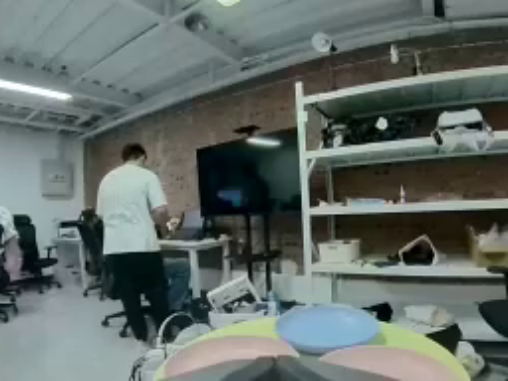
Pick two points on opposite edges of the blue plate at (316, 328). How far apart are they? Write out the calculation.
True size ≈ 24.8 cm
Edges: (276, 330), (378, 330)
Size in the image = 378 - 276 = 102 px
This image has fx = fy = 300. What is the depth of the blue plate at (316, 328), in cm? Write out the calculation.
Depth = focal length · true size / size in the image = 300 · 24.8 / 102 = 72.9 cm
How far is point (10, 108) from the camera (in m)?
3.592
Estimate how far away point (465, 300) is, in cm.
216.8
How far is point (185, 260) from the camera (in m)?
2.737
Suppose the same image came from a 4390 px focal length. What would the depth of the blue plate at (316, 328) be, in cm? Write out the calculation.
Depth = focal length · true size / size in the image = 4390 · 24.8 / 102 = 1067.4 cm
